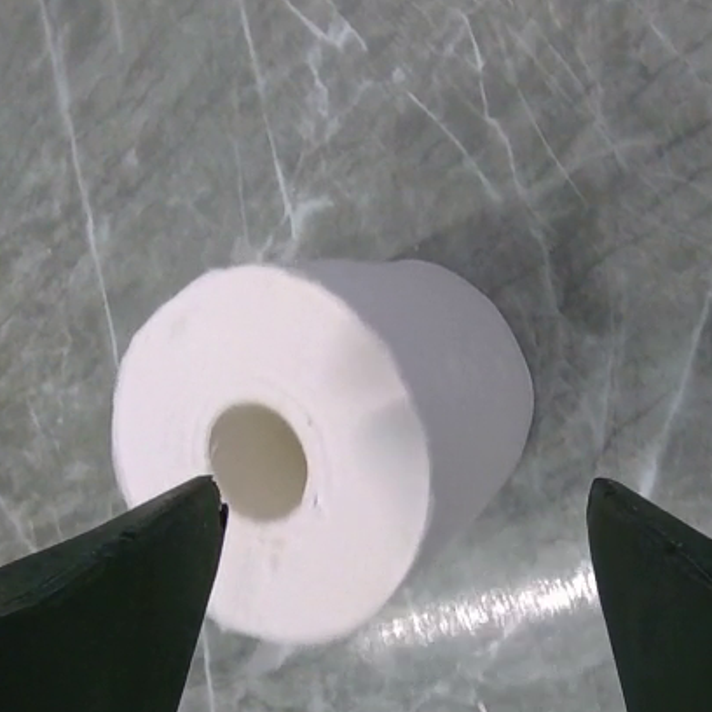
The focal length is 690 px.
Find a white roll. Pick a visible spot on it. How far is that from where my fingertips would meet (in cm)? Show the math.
Where the fingertips would meet: pixel (402, 495), depth: about 14.9 cm
White roll: pixel (349, 397), depth: about 17.9 cm
Forward = object depth - fingertip depth = 17.9 - 14.9 = 3.0 cm
Right of the fingertips: about -1.5 cm
Down from the fingertips: about -2.2 cm
Straight-line distance = sqrt(forward^2 + right^2 + down^2) = sqrt(3.0^2 + (-1.5)^2 + (-2.2)^2) = 4.0 cm
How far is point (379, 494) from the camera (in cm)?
18.0
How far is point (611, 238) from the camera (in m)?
0.241
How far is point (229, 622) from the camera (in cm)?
21.1
